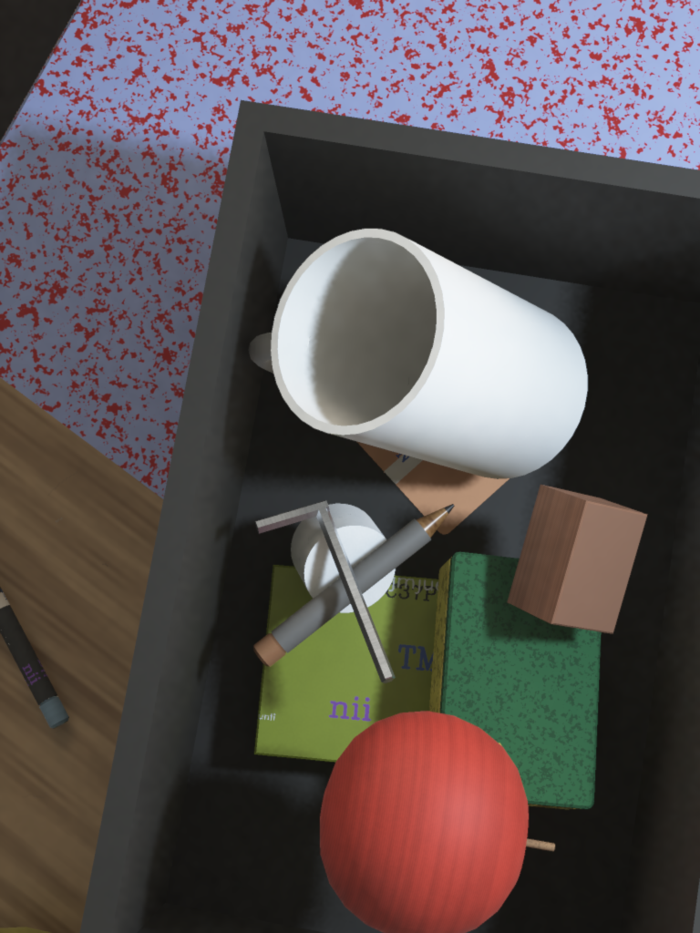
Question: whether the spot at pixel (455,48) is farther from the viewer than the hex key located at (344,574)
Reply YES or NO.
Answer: YES

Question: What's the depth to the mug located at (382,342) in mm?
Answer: 520 millimeters

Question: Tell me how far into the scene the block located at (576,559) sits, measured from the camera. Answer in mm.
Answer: 464 millimeters

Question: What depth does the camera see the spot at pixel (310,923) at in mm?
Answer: 542 millimeters

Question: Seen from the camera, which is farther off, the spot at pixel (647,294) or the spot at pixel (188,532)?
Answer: the spot at pixel (647,294)

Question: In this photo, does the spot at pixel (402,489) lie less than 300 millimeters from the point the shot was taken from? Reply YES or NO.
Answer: NO

